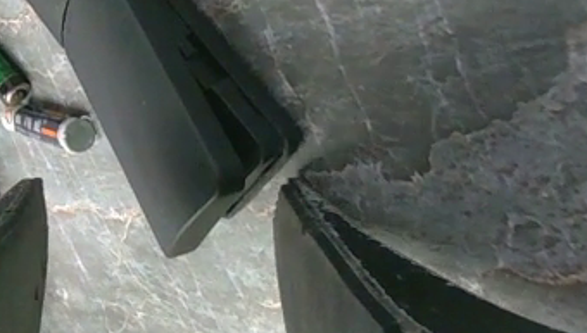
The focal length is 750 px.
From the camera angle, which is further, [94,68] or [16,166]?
[16,166]

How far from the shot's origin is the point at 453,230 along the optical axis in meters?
0.128

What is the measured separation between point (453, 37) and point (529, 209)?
2.8cm

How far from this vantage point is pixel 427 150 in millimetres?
124

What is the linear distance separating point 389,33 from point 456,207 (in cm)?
3.0

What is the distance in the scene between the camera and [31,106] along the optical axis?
222 millimetres

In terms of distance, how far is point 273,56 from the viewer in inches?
5.43

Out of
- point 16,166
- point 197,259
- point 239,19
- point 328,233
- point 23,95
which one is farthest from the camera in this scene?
point 16,166

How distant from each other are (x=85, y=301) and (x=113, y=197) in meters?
0.079

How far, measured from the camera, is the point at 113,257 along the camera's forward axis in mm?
238

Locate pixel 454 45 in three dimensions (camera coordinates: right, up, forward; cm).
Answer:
(2.3, 1.7, 11.0)

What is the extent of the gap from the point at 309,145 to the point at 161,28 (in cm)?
3.6

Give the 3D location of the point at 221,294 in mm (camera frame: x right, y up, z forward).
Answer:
(-19, -33, 196)

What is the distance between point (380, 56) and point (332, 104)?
0.016 metres

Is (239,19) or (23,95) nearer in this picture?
(239,19)

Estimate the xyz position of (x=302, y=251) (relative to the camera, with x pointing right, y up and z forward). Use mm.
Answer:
(1, -13, 118)

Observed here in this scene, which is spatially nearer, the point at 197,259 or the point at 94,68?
the point at 94,68

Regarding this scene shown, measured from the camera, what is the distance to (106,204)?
222mm

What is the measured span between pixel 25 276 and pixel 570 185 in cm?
8.1

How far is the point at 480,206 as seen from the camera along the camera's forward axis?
12.2 centimetres

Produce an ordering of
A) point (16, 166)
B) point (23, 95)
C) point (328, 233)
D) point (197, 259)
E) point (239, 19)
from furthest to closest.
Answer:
1. point (16, 166)
2. point (23, 95)
3. point (197, 259)
4. point (239, 19)
5. point (328, 233)

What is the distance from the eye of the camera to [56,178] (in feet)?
0.796

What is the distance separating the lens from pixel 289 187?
0.140 m
